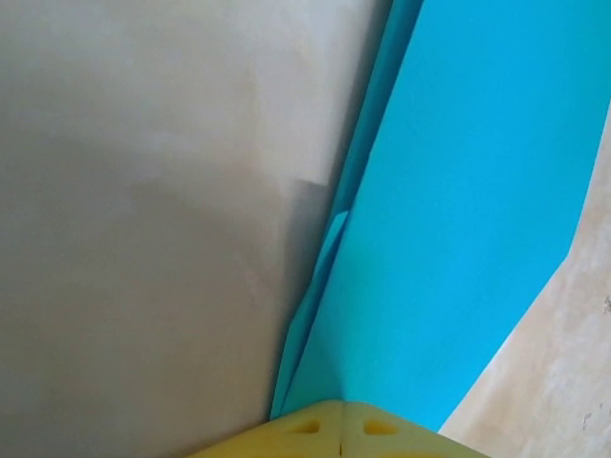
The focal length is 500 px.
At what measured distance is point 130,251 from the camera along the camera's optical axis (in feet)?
0.20

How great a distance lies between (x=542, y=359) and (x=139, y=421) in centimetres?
13.1

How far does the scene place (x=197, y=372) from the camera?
0.07 meters

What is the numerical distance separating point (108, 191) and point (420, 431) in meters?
0.06

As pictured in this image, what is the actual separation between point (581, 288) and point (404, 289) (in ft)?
0.32

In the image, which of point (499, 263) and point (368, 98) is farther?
point (499, 263)

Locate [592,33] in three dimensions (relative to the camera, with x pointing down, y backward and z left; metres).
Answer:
(-0.047, -0.118, -0.069)

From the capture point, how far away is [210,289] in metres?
0.07

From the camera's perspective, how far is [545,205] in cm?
12.3

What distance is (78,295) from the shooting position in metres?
0.06

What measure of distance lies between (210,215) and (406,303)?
0.04 m

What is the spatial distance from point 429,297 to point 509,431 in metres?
0.08

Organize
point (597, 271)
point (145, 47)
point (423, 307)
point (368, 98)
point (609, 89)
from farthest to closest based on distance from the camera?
point (597, 271) → point (609, 89) → point (423, 307) → point (368, 98) → point (145, 47)

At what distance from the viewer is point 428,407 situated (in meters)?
0.11

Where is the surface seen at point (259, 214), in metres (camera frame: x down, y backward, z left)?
(-0.002, -0.072, 0.007)

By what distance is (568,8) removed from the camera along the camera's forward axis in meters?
0.11

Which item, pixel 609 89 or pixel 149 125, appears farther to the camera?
pixel 609 89

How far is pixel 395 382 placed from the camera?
3.94 inches

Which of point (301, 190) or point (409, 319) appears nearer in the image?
point (301, 190)

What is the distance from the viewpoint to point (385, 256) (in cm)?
8.8

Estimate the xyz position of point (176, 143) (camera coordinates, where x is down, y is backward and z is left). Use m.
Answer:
(-0.010, -0.062, 0.016)

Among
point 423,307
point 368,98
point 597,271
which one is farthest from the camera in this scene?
point 597,271

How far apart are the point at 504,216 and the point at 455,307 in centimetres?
2.4
